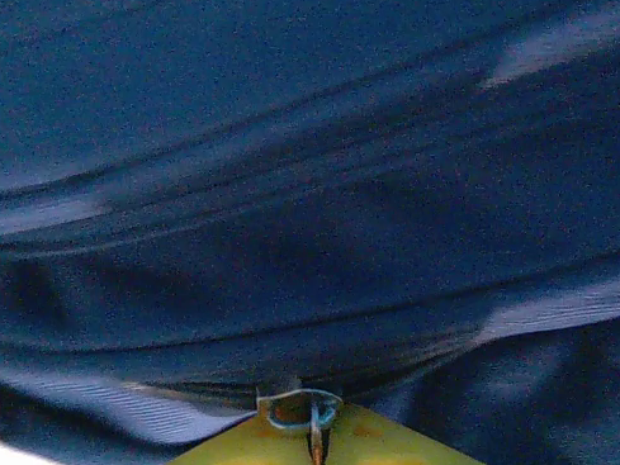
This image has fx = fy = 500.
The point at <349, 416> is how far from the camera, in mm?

83 millimeters

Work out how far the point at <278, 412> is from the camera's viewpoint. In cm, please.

8.2 centimeters

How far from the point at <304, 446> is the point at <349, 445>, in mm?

7 millimeters

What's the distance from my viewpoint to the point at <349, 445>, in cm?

7.3 centimeters

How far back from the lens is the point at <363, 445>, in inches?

2.9 inches

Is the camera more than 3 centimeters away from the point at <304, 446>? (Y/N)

Y

